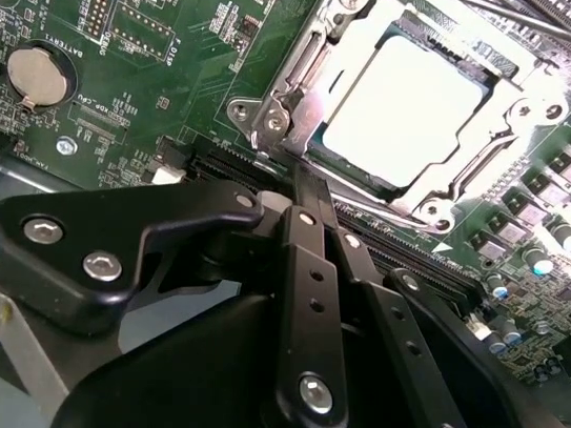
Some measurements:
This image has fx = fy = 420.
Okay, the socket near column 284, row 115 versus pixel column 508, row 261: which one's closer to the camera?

The socket near column 284, row 115.

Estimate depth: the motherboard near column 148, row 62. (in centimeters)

14.1 centimeters.

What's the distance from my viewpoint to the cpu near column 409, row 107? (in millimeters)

139 millimeters.

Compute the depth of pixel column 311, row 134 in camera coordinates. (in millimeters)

146 millimeters.

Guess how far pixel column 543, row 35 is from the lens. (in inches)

5.2 inches.

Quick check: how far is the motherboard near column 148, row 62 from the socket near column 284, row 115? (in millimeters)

50 millimeters.

